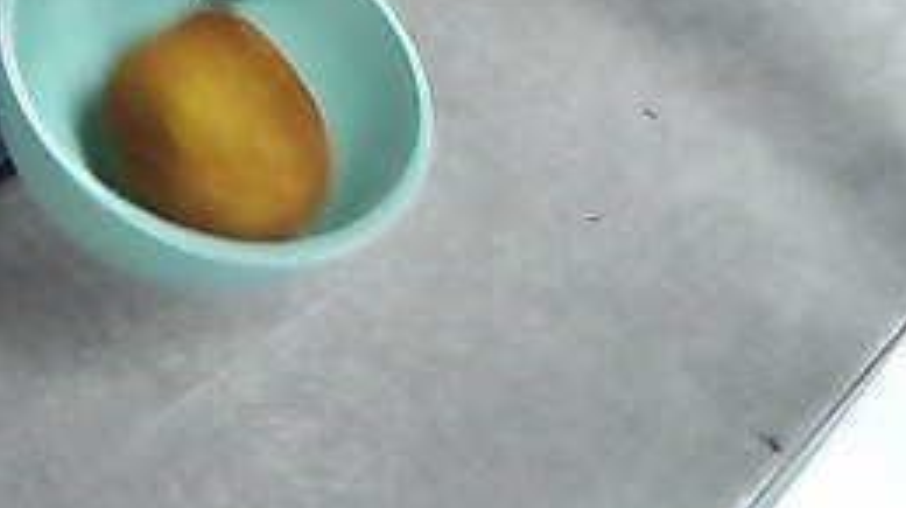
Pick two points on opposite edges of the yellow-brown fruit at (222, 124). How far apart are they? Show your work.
Physical size ~ 6.9 cm
Edges: (103, 124), (323, 124)
Size in pixels = 323 - 103 = 220 px
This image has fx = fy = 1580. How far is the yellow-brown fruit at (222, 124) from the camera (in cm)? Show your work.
Distance from the camera = focal length * physical size / size in pixels = 1580 * 6.9 / 220 = 49.6 cm
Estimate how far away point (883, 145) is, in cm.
67.6
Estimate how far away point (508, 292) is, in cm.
56.1
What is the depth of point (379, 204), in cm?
47.0
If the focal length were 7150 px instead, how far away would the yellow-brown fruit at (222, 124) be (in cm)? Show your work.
Distance from the camera = focal length * physical size / size in pixels = 7150 * 6.9 / 220 = 224.2 cm
